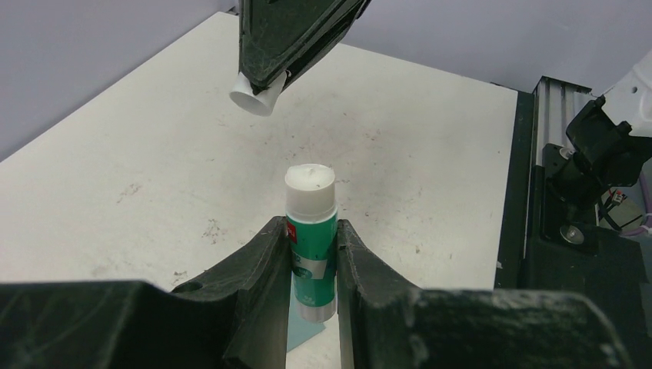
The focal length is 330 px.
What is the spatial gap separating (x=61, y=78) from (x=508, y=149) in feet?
2.429

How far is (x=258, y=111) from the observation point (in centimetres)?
15.4

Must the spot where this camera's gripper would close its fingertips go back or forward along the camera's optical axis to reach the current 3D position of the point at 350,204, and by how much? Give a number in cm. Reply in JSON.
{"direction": "forward", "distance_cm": 31.9}

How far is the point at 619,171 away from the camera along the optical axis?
392 mm

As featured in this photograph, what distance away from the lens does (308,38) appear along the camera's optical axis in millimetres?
142

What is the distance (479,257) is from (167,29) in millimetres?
723

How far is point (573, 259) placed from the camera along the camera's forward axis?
42.5cm

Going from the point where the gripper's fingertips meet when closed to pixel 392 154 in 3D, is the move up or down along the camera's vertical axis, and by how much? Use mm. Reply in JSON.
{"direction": "up", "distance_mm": 72}

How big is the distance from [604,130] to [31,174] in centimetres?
75.8

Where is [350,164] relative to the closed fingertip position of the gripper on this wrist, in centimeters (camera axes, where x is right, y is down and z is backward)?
(4.5, -5.5, -36.6)

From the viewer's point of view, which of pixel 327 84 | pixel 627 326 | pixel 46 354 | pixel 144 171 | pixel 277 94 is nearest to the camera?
pixel 46 354

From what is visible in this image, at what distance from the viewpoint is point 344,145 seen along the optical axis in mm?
540

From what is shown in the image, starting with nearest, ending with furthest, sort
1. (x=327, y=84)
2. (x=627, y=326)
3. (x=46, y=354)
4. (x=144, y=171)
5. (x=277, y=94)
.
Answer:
1. (x=46, y=354)
2. (x=277, y=94)
3. (x=627, y=326)
4. (x=144, y=171)
5. (x=327, y=84)

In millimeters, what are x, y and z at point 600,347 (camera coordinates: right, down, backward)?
(25, 14, -30)

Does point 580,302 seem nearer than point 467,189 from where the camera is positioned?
Yes

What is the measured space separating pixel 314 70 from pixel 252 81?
56.3cm

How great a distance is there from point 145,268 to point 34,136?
13.04 inches

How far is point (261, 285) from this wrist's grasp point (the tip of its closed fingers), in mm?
67

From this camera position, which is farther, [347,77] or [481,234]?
[347,77]

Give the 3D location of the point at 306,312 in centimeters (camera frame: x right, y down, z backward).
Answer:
(-0.8, 5.4, -14.6)

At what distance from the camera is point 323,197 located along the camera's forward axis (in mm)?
113

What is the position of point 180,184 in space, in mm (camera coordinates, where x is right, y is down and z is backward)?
(-207, -5, -477)

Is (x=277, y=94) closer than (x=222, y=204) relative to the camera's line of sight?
Yes

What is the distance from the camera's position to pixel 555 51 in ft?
2.060

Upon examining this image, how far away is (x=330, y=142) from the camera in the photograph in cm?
54.2

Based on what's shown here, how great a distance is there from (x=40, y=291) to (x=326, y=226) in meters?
0.090

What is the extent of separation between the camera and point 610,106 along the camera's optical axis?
0.377 meters
